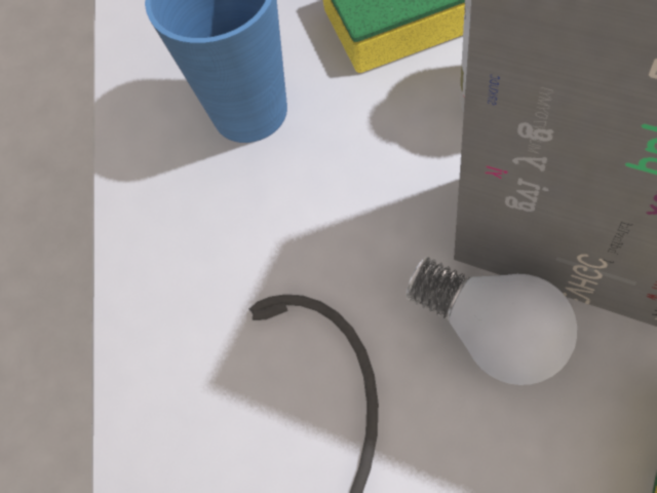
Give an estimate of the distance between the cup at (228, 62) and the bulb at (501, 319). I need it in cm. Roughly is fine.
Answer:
20
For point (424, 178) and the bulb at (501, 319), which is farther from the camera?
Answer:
point (424, 178)
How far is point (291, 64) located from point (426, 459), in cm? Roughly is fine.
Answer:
27
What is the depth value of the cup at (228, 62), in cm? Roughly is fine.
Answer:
41
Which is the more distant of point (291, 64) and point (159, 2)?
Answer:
point (291, 64)
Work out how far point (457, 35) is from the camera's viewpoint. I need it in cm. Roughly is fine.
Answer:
50
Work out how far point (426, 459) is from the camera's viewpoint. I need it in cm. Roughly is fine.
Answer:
38
